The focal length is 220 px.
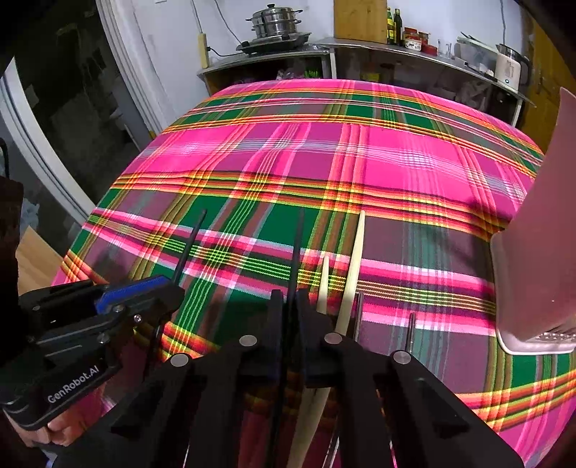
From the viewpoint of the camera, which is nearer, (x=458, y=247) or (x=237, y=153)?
(x=458, y=247)

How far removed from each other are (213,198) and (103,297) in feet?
0.41

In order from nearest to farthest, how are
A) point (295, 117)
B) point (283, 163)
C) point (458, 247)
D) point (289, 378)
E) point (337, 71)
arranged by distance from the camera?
1. point (289, 378)
2. point (458, 247)
3. point (283, 163)
4. point (295, 117)
5. point (337, 71)

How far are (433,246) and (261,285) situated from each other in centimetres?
12.0

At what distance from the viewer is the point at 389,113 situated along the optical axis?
0.780ft

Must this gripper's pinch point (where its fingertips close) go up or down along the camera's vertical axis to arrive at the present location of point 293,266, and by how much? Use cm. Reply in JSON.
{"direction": "up", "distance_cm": 2.1}

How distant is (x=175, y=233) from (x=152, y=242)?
0.084 feet

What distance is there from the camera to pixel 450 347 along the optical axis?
91 millimetres

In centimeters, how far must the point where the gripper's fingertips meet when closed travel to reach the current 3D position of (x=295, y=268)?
2.2

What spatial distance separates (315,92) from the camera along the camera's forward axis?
313 millimetres

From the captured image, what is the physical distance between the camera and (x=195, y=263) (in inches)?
6.04

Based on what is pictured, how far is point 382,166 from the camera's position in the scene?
178 millimetres

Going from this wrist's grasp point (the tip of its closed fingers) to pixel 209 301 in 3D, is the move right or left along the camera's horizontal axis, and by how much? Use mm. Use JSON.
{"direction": "left", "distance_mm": 52}

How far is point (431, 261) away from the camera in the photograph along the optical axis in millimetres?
123

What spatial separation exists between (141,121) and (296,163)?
1.78m

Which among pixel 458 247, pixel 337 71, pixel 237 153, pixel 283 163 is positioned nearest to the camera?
pixel 458 247

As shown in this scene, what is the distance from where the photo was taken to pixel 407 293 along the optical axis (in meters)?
0.12

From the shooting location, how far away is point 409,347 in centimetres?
9.8

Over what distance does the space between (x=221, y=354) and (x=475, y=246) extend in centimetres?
17.6

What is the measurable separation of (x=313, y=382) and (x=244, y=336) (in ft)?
0.10

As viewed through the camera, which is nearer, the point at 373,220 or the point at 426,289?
the point at 426,289

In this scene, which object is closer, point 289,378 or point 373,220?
point 289,378

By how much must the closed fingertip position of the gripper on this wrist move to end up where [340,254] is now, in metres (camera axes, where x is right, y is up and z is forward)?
(0.033, 0.029, 0.010)

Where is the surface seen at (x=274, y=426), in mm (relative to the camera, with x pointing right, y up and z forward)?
(-6, -98, 87)

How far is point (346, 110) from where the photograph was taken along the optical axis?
0.25 metres

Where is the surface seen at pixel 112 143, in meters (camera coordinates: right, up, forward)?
(-2.174, 1.235, 1.912)

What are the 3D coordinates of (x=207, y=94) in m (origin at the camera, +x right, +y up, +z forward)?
(-0.481, 0.895, 1.059)
